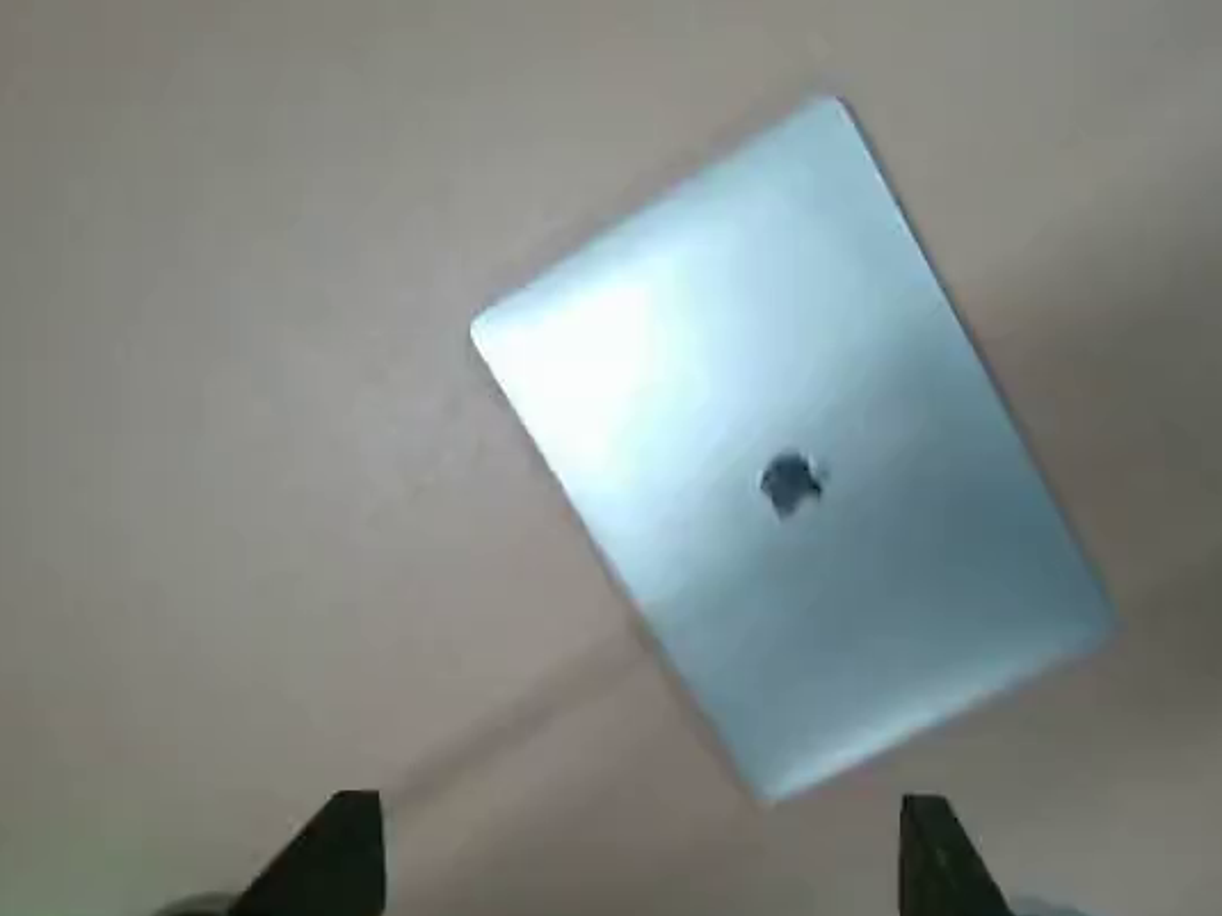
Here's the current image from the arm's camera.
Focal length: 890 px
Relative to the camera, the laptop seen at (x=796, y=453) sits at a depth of 464 millimeters.
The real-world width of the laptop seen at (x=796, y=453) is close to 222 millimeters.
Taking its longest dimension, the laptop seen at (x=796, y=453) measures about 315 millimeters.
